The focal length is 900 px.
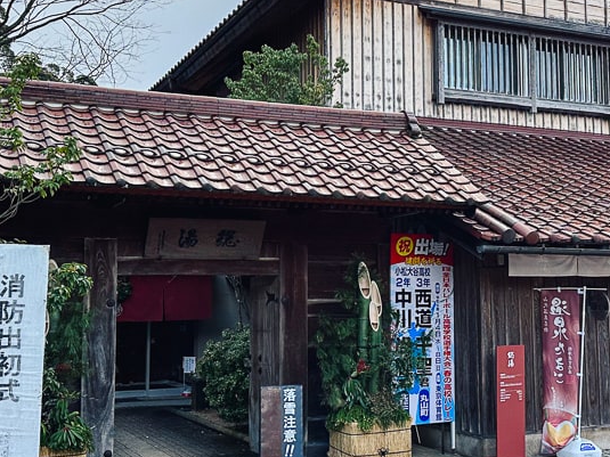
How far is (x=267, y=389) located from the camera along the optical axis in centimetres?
1001

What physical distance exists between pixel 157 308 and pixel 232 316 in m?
1.61

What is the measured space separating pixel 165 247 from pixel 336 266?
81.1 inches

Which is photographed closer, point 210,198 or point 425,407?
point 210,198

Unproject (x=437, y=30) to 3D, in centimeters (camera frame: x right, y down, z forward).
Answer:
(194, -293, 1307)

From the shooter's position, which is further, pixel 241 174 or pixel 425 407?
pixel 425 407

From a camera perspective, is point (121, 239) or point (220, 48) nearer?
point (121, 239)

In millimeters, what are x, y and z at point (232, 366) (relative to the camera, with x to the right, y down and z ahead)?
(-1025, 1998, 13527)

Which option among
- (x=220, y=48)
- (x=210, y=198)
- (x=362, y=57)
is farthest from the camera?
(x=220, y=48)

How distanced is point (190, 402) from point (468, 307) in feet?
24.8

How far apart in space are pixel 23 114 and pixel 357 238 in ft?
12.8

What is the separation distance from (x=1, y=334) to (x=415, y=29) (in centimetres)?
813

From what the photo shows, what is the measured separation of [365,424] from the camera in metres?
9.74

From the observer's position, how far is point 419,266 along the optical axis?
1091cm

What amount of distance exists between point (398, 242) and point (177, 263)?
2593 millimetres

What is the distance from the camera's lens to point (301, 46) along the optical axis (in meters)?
13.6

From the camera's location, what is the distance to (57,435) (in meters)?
8.80

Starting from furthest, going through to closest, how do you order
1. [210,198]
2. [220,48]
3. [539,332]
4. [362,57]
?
[220,48]
[362,57]
[539,332]
[210,198]

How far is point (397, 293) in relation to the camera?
10751mm

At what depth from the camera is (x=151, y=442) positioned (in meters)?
13.1

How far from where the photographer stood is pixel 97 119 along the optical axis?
10.1 meters

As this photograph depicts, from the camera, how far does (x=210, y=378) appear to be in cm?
1412

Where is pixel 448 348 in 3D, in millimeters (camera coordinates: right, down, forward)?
(1782, 1485, 11103)
